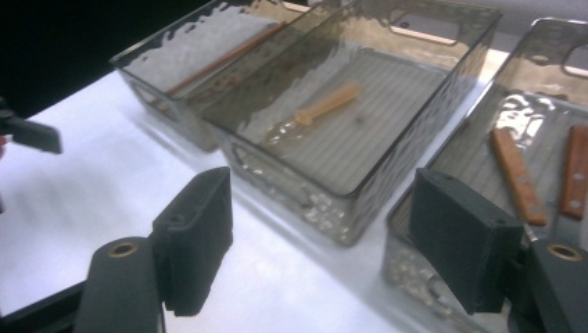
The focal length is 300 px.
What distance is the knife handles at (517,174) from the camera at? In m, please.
0.243 m

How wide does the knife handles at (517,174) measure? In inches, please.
0.8 in

